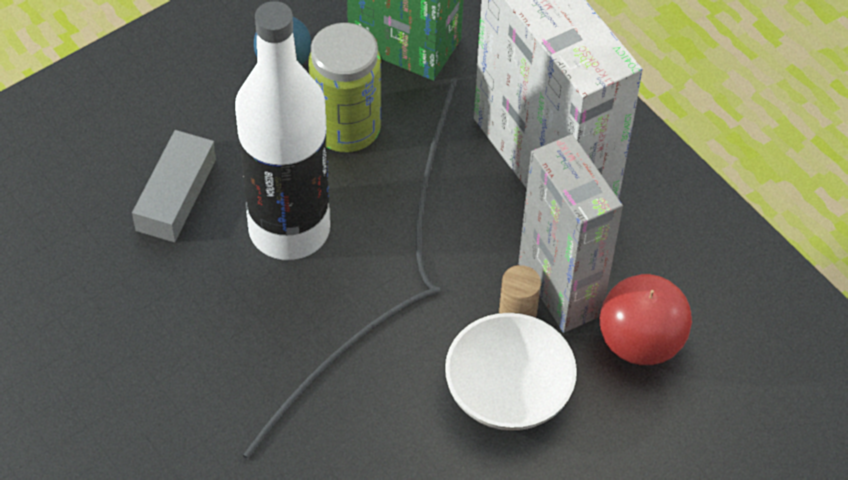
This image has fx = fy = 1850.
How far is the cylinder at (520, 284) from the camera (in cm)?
165.3
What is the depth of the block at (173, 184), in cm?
179.9
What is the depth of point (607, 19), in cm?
299.7
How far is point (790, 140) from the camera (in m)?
2.867
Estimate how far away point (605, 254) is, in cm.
159.3
